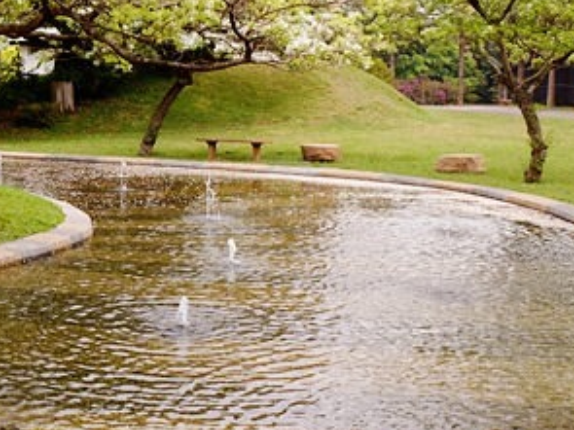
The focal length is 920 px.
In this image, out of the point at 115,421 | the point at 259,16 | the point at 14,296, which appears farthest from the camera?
the point at 259,16

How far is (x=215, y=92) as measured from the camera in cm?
3679

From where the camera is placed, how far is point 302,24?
22573mm

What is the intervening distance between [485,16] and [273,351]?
14167 mm

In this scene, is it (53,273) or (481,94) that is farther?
(481,94)

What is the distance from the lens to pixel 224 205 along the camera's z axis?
53.4 feet

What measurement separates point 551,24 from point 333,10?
5494 millimetres

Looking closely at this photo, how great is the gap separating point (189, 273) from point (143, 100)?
2694cm

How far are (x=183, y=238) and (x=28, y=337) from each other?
5.36 m

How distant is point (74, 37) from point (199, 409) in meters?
4.97

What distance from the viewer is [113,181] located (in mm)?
19857

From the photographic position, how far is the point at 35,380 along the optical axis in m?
6.15

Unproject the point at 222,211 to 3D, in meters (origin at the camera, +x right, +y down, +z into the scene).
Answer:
(-1.08, -0.07, 15.44)

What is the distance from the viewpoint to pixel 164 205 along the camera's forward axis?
16066mm

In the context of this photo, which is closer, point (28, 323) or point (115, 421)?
point (115, 421)

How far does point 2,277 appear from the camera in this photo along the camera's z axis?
9.58 meters

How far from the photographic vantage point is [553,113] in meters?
40.8

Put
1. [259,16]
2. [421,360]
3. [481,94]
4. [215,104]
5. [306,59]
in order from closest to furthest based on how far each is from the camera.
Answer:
[421,360] → [259,16] → [306,59] → [215,104] → [481,94]

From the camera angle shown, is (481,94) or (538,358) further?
(481,94)

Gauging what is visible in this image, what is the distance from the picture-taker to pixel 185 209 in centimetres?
1552

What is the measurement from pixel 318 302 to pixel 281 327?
1.07 metres

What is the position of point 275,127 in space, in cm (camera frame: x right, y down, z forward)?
(-46, -313, 3338)

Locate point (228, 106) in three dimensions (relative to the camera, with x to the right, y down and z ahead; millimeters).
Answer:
(-2264, -4192, 35591)
